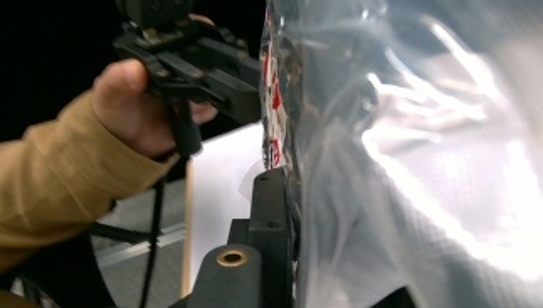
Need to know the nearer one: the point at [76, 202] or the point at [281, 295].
point at [281, 295]
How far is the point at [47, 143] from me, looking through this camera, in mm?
348
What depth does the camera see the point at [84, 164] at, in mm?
334
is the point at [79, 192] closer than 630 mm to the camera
Yes
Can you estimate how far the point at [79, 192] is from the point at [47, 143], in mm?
54
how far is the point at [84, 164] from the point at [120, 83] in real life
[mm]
110
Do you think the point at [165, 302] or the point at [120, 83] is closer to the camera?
point at [120, 83]
